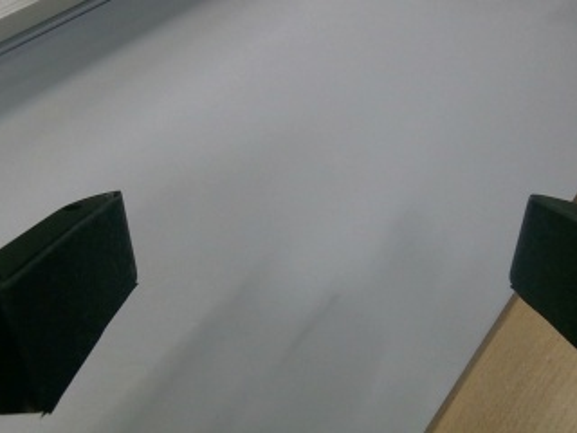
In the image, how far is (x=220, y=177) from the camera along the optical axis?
160mm

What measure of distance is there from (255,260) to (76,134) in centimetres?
10.1

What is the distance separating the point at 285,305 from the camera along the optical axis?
0.436 ft

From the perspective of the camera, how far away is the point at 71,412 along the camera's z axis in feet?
0.381

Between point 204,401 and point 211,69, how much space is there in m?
0.150

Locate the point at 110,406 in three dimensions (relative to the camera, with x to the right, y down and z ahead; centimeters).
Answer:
(-5.3, 5.7, 11.7)

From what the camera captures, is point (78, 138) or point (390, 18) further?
point (390, 18)

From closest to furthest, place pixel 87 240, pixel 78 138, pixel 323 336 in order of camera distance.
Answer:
pixel 87 240
pixel 323 336
pixel 78 138

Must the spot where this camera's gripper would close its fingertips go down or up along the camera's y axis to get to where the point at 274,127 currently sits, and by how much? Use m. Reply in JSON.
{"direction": "up", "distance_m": 0.042}

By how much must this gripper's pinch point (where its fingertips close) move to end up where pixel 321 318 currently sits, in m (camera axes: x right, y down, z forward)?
(-0.001, 0.032, 0.019)

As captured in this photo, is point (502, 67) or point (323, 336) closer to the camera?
point (323, 336)

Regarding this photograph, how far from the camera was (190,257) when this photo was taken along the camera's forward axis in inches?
5.60

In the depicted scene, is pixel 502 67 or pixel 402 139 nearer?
pixel 402 139

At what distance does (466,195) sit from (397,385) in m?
0.080

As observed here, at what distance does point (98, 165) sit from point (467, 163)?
0.510 feet

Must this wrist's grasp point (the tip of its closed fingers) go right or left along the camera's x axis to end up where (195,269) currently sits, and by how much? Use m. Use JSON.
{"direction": "left", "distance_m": 0.045}

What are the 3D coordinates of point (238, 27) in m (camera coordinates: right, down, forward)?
(-0.027, -0.102, 0.211)

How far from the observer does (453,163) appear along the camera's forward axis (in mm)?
165

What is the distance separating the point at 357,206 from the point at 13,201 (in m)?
0.135

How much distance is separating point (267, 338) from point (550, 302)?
81 millimetres

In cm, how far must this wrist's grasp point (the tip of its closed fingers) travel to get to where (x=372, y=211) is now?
4.6

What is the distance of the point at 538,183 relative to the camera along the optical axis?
0.524 ft

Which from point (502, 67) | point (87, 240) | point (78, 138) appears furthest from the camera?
point (502, 67)

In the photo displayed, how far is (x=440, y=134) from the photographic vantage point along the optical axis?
0.173 meters

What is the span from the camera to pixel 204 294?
13.5 cm

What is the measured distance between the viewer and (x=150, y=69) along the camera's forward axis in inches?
7.63

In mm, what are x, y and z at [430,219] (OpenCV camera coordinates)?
(55, 1, 151)
